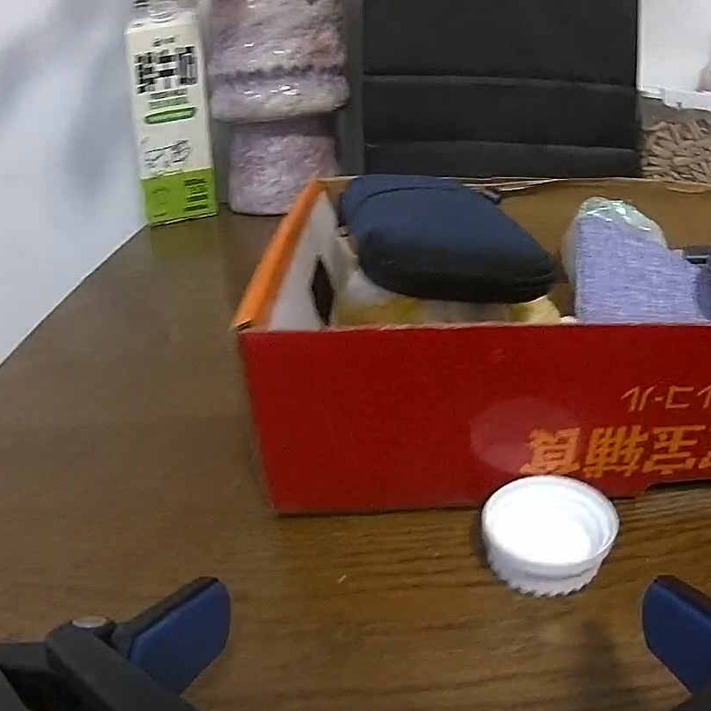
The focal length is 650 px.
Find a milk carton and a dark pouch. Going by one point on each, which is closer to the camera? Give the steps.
Milk carton: pixel (164, 34), depth ≈ 50.0 cm
Dark pouch: pixel (430, 238), depth ≈ 22.2 cm
Comparison: 22.2 < 50.0
Answer: dark pouch
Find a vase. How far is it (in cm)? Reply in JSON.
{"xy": [275, 57], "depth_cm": 50.0}
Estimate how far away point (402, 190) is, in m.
0.267
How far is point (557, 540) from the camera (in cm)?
19.6
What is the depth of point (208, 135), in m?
0.566
